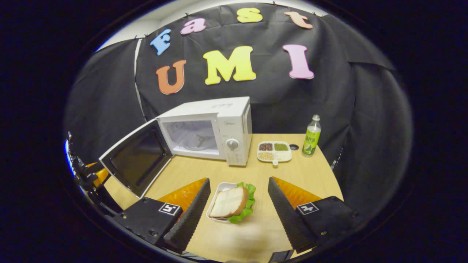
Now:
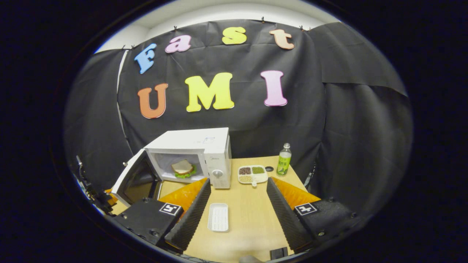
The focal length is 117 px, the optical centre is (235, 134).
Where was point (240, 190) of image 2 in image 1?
[258, 169]
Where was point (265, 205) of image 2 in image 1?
hidden
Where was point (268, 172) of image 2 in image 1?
[292, 150]
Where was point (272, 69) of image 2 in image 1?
[295, 44]
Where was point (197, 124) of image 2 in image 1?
[217, 95]
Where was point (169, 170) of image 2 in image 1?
[182, 143]
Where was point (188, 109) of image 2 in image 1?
[206, 82]
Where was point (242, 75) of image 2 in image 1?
[263, 48]
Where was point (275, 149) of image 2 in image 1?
[301, 127]
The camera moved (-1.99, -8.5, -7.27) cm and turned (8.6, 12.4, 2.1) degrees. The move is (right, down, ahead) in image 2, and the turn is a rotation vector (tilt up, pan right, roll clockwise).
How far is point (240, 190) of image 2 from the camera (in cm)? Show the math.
Match in image 1: (258, 169)
Lens distortion: too large to triangulate
Estimated depth: about 49.7 cm
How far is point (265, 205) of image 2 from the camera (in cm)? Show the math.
Match in image 1: hidden, so can't triangulate
Estimated depth: about 39.0 cm
